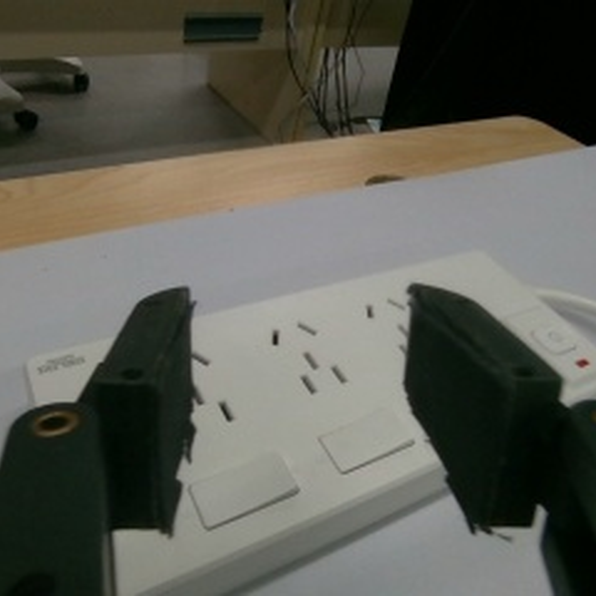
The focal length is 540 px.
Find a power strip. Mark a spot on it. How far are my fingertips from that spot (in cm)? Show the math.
Where the fingertips would meet: at (290, 334), depth: about 11.4 cm
Power strip: at (314, 460), depth: about 16.4 cm
Forward = object depth - fingertip depth = 16.4 - 11.4 = 5.0 cm
Right of the fingertips: about 1.2 cm
Down from the fingertips: about 4.2 cm
Total distance = sqrt(forward^2 + right^2 + down^2) = sqrt(5.0^2 + 1.2^2 + 4.2^2) = 6.6 cm
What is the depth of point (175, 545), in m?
0.14
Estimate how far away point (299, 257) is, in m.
0.28
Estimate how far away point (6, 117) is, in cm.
165.0
